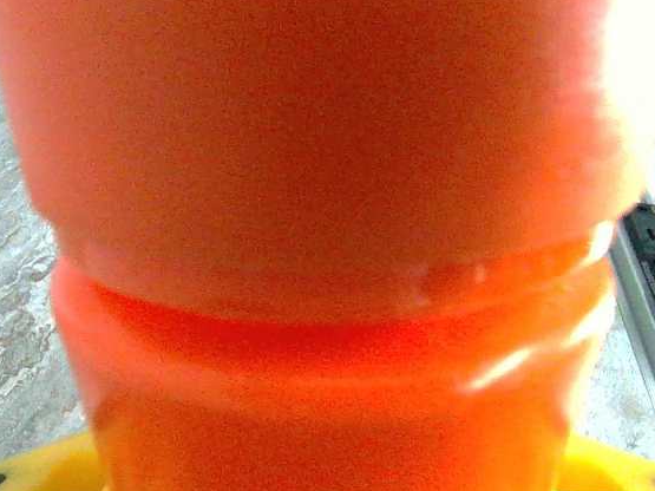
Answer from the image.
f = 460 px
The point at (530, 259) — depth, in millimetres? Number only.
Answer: 50
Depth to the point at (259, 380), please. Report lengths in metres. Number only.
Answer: 0.045
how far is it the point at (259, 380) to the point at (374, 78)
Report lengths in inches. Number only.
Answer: 1.2
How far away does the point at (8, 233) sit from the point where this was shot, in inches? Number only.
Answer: 15.0
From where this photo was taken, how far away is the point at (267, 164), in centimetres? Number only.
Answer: 4.2
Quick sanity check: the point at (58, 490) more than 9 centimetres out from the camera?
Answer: No.
